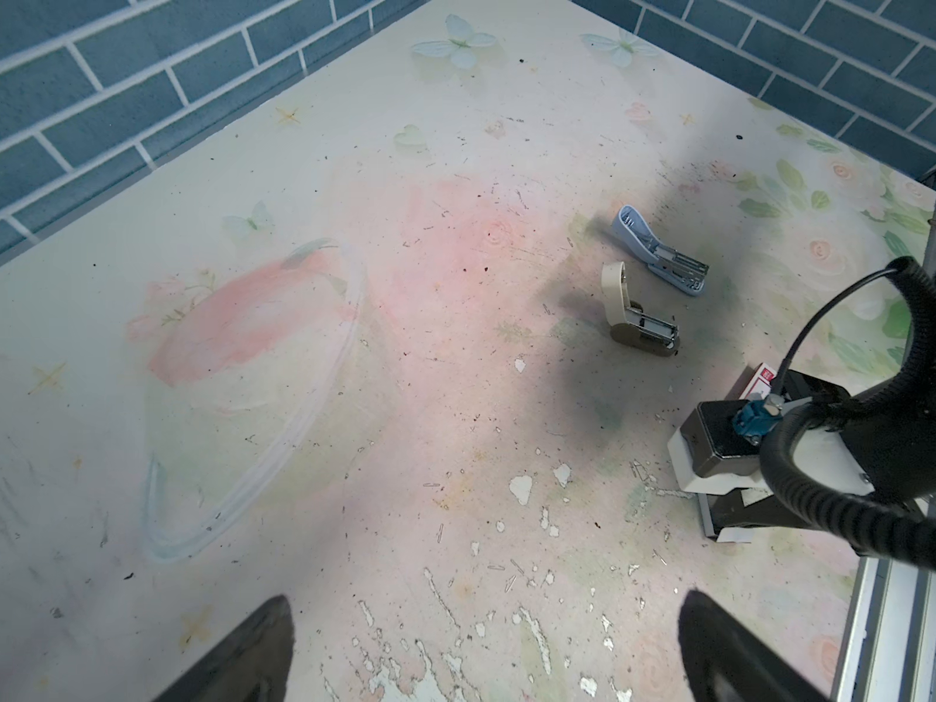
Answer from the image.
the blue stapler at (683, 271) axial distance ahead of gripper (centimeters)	33
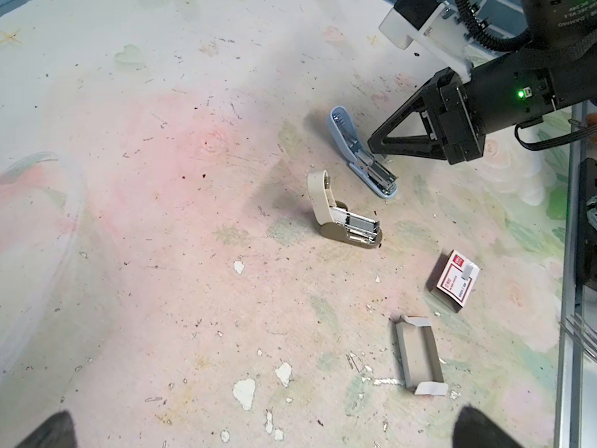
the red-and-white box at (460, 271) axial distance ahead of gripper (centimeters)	25
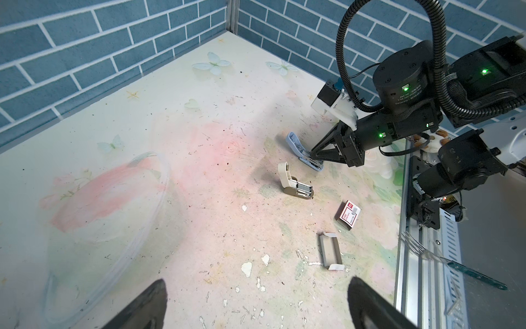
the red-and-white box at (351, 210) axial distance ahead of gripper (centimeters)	25
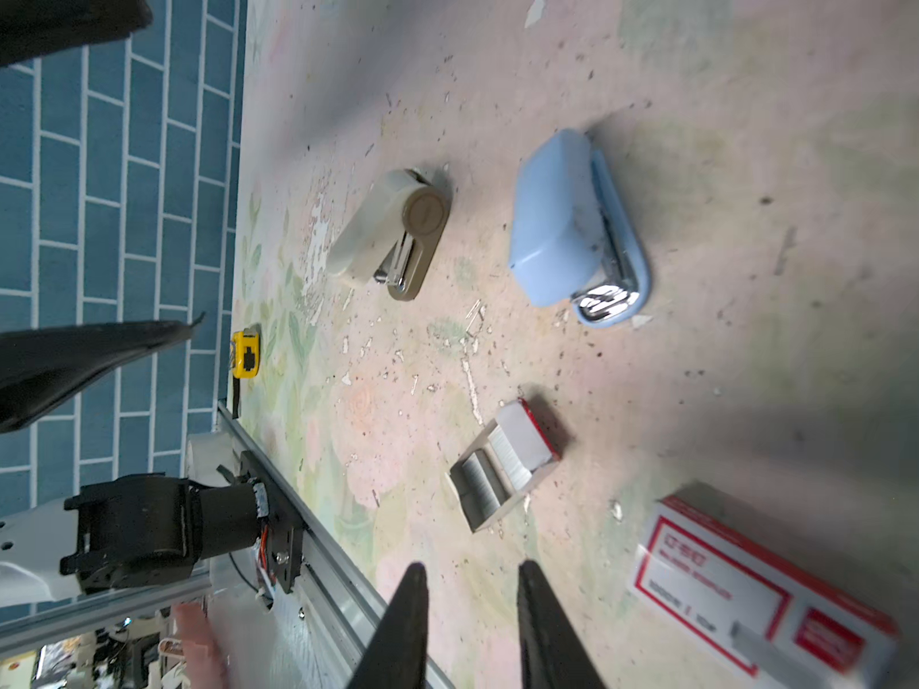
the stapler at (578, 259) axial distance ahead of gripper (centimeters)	5
